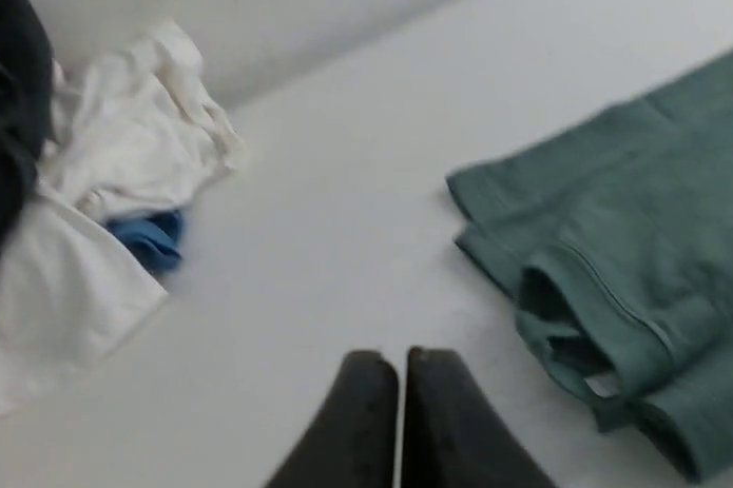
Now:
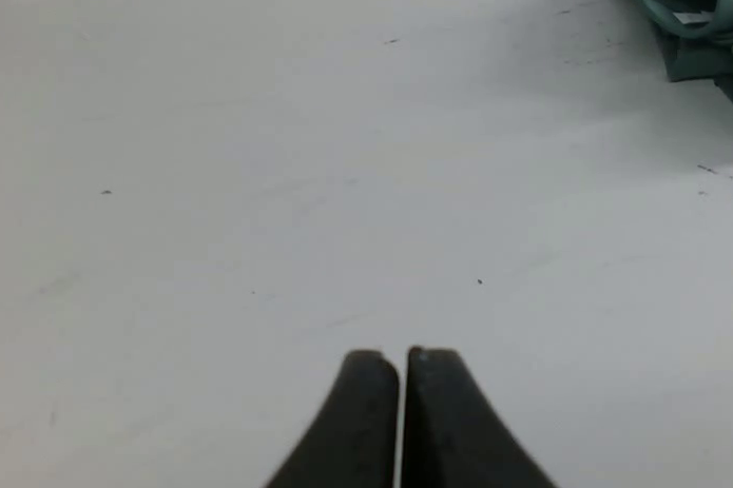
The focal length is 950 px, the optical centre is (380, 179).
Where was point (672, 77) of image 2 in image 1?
[601, 428]
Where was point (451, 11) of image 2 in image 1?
hidden
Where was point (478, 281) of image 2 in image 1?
out of view
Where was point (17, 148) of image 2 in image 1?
out of view
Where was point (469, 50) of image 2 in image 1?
hidden
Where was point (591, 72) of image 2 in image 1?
[531, 434]
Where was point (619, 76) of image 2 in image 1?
[556, 435]
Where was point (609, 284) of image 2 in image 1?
out of view
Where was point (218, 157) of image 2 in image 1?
out of view
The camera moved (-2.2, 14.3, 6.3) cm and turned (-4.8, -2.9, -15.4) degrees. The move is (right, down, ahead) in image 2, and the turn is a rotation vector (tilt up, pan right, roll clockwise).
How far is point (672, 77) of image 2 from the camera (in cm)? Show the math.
Same point in image 1: (601, 428)
Lens distortion: small
Corrected for the turn = (601, 428) rotated by (4.8, 2.9, 15.4) degrees = (583, 403)
Disparity in y = 403 - 77 = 326 px
Pixels from centre = 403 - 179 = 224 px
Depth = (focal length · move down - pixels from centre · move ahead) / disparity = (950 · 14.3 - 224 · 6.3) / 326 = (13585 - 1411.2) / 326 = 12173.8 / 326 = 37.3 cm
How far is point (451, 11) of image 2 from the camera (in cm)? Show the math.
Same point in image 1: hidden, so can't triangulate
Depth ≈ 43.5 cm
